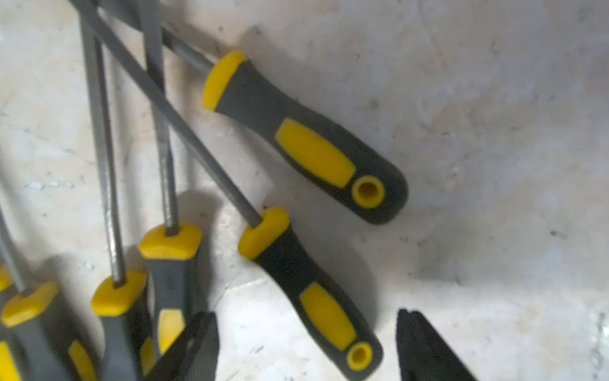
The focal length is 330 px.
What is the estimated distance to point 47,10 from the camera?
86mm

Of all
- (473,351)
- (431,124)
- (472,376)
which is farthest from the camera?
(473,351)

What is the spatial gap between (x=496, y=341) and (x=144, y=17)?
150 millimetres

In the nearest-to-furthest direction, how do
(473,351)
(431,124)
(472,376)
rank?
(472,376) → (431,124) → (473,351)

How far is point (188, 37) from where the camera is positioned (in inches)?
3.46

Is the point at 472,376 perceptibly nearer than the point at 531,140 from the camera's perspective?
Yes

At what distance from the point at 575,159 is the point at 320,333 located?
0.090 meters

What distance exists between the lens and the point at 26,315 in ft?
0.359

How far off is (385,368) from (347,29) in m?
0.112

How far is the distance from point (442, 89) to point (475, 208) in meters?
0.037

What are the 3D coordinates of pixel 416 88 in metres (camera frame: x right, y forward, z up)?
(0.032, 0.092, 0.027)

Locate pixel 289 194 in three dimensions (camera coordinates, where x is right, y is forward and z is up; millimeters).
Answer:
(-5, 106, -1)

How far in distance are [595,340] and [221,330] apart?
13.0cm

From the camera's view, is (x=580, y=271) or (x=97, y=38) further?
(x=580, y=271)

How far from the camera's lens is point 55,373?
0.118m

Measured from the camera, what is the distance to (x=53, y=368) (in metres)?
0.118

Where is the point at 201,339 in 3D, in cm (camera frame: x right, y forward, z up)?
(-2.6, 8.5, -3.3)

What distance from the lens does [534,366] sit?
0.128 meters

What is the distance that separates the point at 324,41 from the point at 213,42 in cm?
3.1

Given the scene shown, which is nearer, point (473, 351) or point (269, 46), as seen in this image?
point (269, 46)

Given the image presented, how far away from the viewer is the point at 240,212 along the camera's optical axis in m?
0.104

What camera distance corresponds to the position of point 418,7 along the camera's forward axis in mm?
84

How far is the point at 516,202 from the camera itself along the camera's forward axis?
0.343 ft
